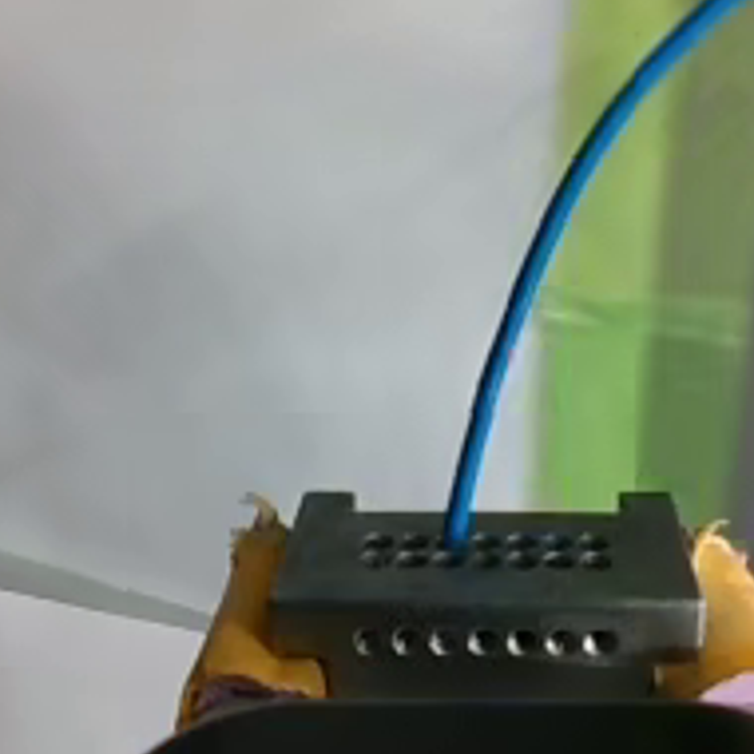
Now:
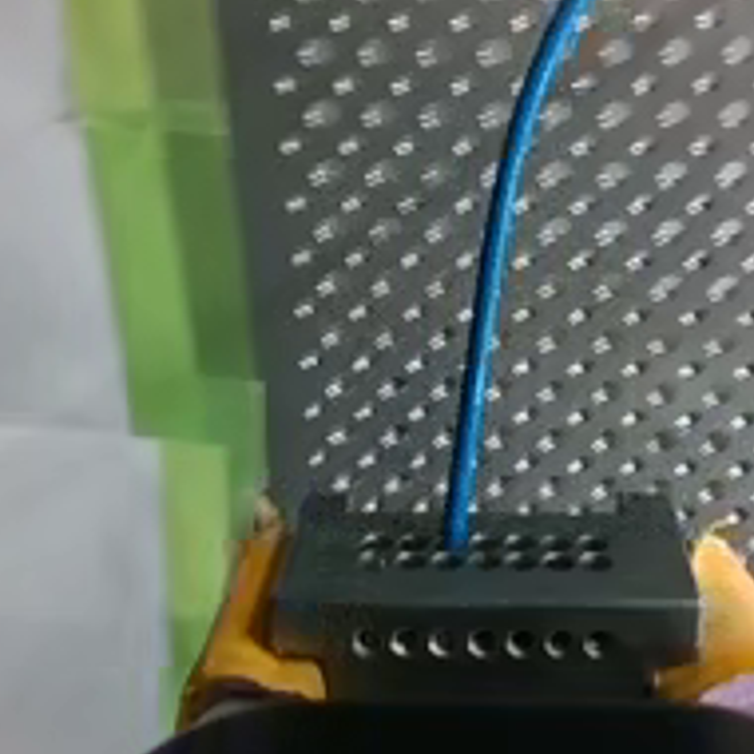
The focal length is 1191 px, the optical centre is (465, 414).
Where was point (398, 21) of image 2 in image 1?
out of view
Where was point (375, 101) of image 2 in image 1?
out of view
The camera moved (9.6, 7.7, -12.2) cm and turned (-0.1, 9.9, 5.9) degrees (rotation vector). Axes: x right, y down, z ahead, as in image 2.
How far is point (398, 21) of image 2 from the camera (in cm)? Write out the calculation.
Match in image 1: out of view, so can't triangulate
Estimated depth: about 39.6 cm
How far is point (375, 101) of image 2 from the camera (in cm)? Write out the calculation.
Match in image 1: out of view, so can't triangulate
Estimated depth: about 40.6 cm
